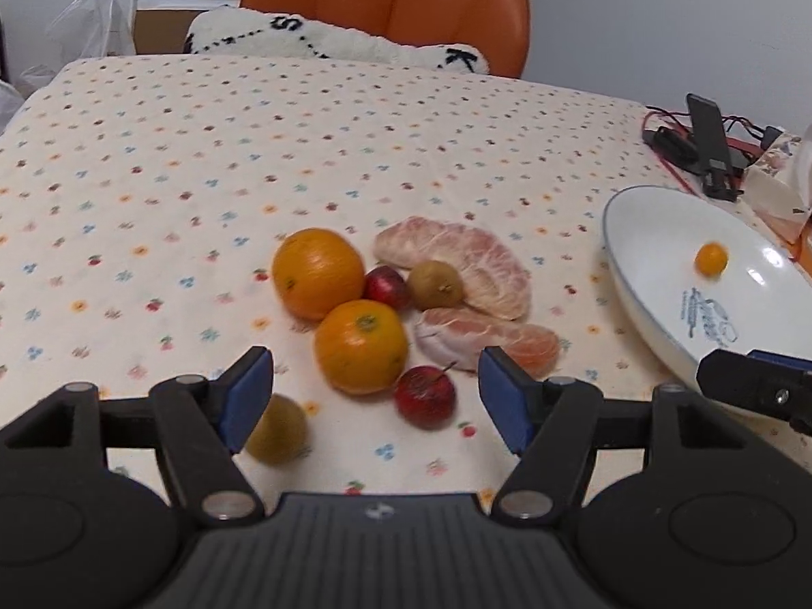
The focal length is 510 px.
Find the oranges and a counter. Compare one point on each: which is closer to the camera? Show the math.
Oranges: pixel (360, 347), depth ≈ 19.2 cm
Counter: pixel (111, 190), depth ≈ 27.9 cm
Compare the depths: 19.2 < 27.9
Closer: oranges
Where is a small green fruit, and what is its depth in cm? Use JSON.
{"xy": [278, 429], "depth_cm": 17.0}
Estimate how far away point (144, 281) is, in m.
0.231
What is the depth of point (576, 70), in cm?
146.8
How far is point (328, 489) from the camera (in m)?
0.171
